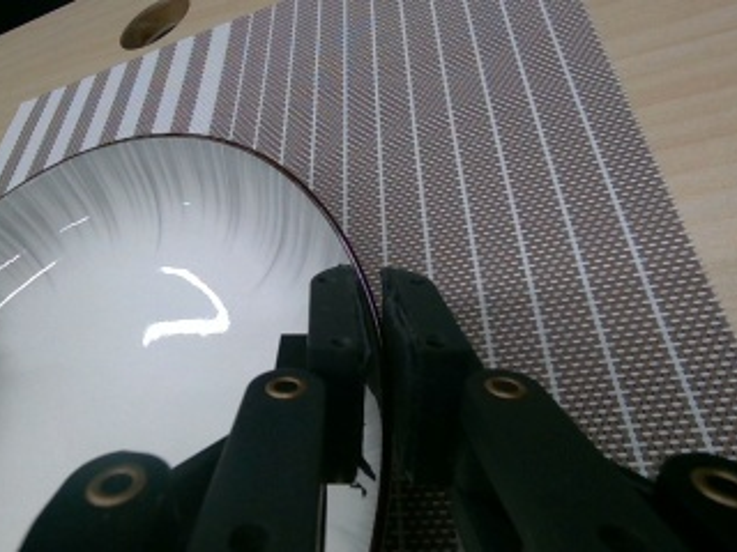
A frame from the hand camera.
Distance of pixel (176, 182) from the lens?
[a] 8.0 cm
[b] 15.6 cm
b
In this picture, how far from the camera is pixel (689, 438)?
[a] 10.9 cm
[b] 2.6 cm
[c] 5.3 cm
a
Is pixel (95, 415) more than 37 cm from where the picture was taken?
[a] Yes
[b] No
b
For pixel (116, 277) and pixel (503, 293), which is farther from the camera?
[a] pixel (503, 293)
[b] pixel (116, 277)
b
How far back from the lens is pixel (284, 235)?
[a] 27.8 cm
[b] 13.4 cm
b
Give me the depth of pixel (286, 182).
[a] 20.0 cm
[b] 7.7 cm
[c] 12.4 cm
c
Pixel (95, 415) to pixel (116, 277), how far?
[a] 2.2 cm
[b] 4.6 cm
b
Based on this photo, what's the distance between pixel (284, 235) and pixel (503, 293)?
[a] 6.0 cm
[b] 3.9 cm
a
